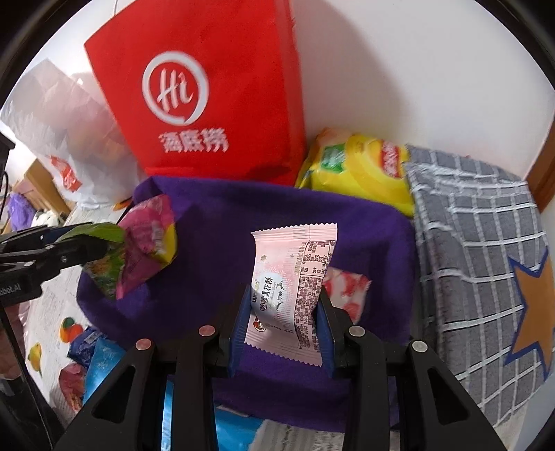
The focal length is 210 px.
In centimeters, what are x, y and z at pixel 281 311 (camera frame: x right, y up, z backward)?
(0.0, -4.0, -10.8)

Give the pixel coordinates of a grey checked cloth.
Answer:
(479, 260)

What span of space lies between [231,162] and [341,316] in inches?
7.51

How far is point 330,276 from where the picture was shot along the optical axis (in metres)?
0.18

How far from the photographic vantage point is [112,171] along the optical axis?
244mm

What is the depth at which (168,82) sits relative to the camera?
142mm

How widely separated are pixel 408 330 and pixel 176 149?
0.970ft

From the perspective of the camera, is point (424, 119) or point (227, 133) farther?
point (424, 119)

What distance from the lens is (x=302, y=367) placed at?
151mm

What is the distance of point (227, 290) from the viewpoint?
196mm

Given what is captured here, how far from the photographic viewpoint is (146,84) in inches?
5.62

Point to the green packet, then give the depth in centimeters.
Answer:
[110,274], 13.4 centimeters

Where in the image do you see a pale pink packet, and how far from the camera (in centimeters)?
[291,298], 10.7 centimeters

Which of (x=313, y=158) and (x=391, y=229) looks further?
(x=313, y=158)

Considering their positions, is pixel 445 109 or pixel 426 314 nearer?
pixel 426 314

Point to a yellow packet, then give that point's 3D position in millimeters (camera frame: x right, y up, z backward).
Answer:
(361, 173), at (89, 70, -221)

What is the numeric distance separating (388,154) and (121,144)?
0.38 meters

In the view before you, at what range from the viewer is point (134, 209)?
0.617 feet

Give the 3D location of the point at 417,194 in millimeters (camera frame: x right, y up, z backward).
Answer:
(128, 40, -171)

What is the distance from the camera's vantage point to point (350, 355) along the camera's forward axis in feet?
0.23

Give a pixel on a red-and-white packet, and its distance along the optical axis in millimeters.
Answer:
(347, 291), 171 millimeters

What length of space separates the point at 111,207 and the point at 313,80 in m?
0.38
